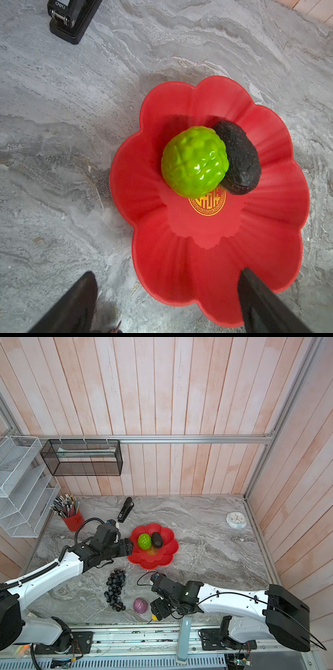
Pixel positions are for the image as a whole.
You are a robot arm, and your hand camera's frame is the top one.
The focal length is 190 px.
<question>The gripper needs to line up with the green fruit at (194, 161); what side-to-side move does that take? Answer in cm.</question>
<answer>right by 2.8 cm</answer>
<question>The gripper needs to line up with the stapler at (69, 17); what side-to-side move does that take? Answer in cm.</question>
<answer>left by 10.1 cm</answer>
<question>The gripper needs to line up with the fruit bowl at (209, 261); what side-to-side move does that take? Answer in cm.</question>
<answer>right by 5.3 cm</answer>
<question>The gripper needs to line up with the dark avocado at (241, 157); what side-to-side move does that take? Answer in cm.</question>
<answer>right by 8.9 cm</answer>
